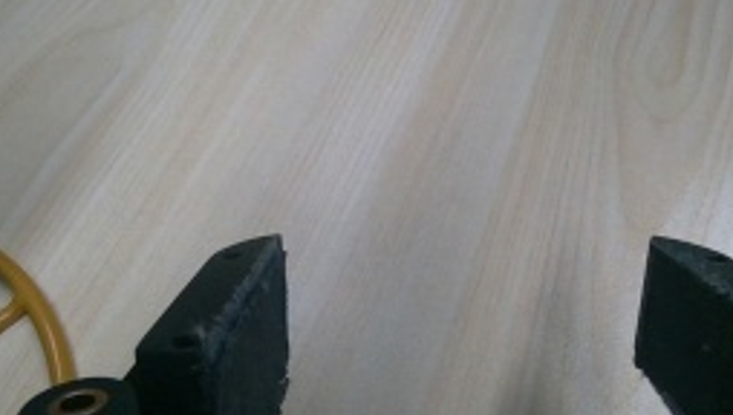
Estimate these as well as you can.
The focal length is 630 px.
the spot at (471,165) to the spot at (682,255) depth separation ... 3.0 in
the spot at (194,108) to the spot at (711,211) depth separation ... 1.5 in
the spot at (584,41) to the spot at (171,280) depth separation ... 1.2 in
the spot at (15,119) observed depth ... 7.7 in
